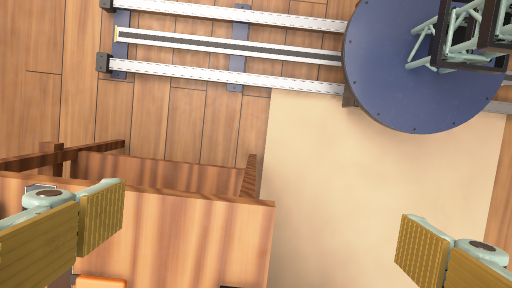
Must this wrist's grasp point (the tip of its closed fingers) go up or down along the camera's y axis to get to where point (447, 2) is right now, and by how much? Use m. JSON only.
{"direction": "up", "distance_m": 0.369}

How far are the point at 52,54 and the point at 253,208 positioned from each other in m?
1.138

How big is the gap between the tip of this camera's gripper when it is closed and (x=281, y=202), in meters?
1.011

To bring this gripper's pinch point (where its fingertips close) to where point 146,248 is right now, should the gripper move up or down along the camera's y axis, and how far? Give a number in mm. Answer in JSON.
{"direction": "down", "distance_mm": 108}

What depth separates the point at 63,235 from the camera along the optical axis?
0.134 meters

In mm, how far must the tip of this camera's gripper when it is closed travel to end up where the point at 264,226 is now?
266

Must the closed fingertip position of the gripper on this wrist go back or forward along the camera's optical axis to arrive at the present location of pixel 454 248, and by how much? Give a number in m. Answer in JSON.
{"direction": "back", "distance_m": 0.052}

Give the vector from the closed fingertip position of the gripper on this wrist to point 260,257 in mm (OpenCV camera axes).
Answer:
(4, 122, 260)

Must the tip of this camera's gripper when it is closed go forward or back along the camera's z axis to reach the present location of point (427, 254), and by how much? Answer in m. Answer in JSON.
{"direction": "back", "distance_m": 0.032}

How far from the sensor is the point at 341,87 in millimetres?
1119

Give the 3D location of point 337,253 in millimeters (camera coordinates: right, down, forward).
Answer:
(326, 437, 1202)

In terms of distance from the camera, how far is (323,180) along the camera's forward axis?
1174 mm

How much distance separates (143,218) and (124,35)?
2.960 feet

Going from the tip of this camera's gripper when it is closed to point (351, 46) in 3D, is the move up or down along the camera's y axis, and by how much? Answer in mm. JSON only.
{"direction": "up", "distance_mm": 338}

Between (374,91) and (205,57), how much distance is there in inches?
24.67

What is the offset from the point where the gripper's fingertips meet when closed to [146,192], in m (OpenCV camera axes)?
(-0.167, 0.023, 0.256)

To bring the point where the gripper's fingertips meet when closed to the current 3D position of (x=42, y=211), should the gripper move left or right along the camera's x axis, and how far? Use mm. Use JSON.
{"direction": "left", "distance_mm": 93}

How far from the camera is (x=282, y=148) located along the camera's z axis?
3.818 ft

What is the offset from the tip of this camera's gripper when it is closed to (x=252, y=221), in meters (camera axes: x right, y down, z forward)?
(-0.008, 0.066, 0.255)

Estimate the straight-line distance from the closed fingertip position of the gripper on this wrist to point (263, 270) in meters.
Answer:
0.298
